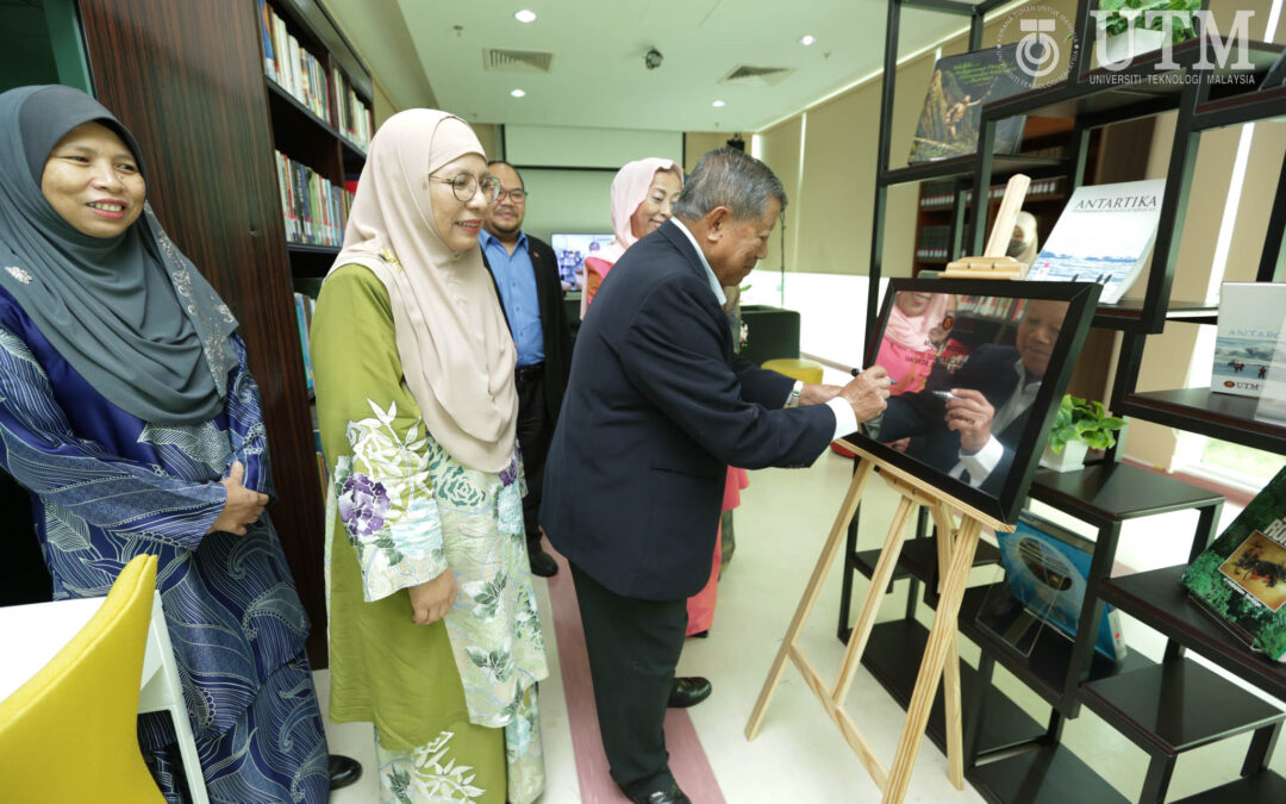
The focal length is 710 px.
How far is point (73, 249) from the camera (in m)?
1.404
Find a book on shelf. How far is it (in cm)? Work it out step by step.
Pixel: (1103, 237)
Opposite edges: (1034, 280), (1163, 182)
Apparent size = √((1163 - 1034)² + (280 - 182)²) = 162 px
Physical size ≈ 38.5 cm
Distance from the camera = focal length × physical size / apparent size = 710 × 38.5 / 162 = 168.7 cm
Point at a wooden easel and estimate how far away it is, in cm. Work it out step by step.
Pixel: (856, 644)
Opposite edges: (882, 799), (911, 475)
Apparent size = √((911 - 882)² + (799 - 475)²) = 325 px
Physical size ≈ 79.1 cm
Distance from the camera = focal length × physical size / apparent size = 710 × 79.1 / 325 = 172.8 cm
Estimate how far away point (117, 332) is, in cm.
141.6
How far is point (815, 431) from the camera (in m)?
1.597
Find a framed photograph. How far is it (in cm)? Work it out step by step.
Pixel: (975, 382)
Opposite edges: (934, 485), (1016, 282)
Apparent size = √((1016 - 934)² + (485 - 282)²) = 219 px
Physical size ≈ 49.2 cm
Distance from the camera = focal length × physical size / apparent size = 710 × 49.2 / 219 = 159.5 cm
